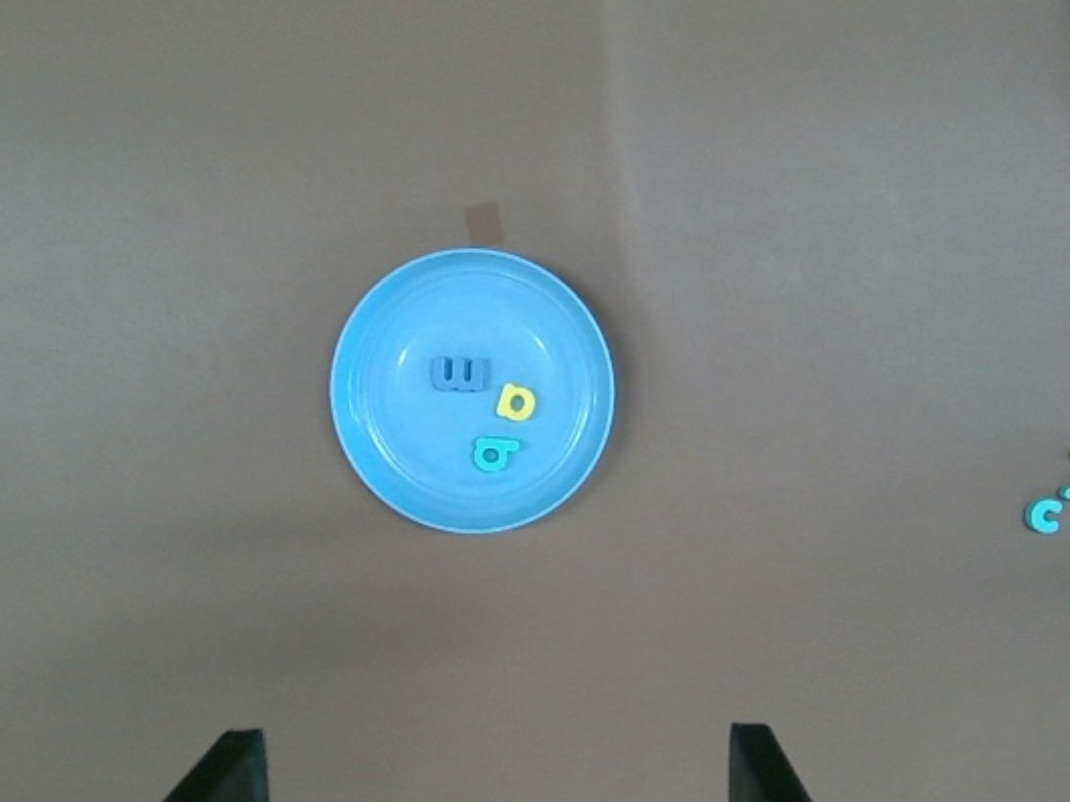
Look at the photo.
Prompt: narrower than 10 centimeters, the blue plate @ [471, 374]? Format: JSON
Response: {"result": false}

Prompt: Compute the depth of the blue plate @ [471, 374] in camera coordinates. Measure in centimeters. Format: JSON
Response: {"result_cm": 55.9}

